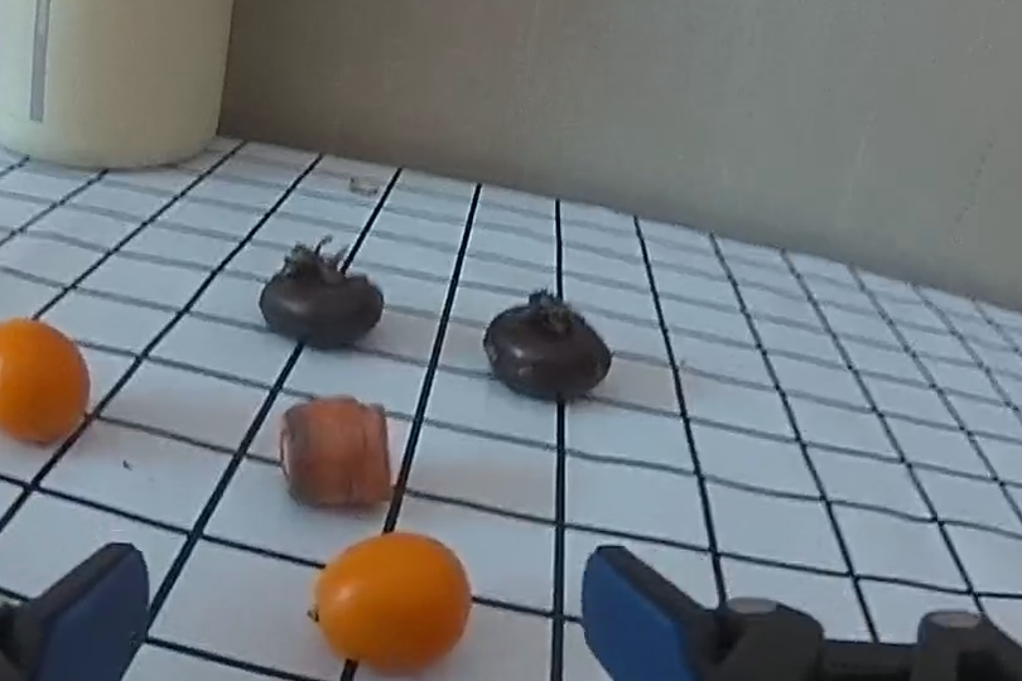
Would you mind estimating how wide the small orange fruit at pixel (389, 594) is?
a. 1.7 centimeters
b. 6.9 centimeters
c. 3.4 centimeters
c. 3.4 centimeters

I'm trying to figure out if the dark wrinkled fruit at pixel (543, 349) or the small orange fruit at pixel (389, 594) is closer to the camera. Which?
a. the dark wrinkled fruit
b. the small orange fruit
b. the small orange fruit

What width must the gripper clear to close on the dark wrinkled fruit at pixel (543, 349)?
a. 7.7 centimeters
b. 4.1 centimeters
b. 4.1 centimeters

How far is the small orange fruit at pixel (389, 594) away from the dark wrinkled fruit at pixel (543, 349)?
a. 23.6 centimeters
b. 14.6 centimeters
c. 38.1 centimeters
b. 14.6 centimeters

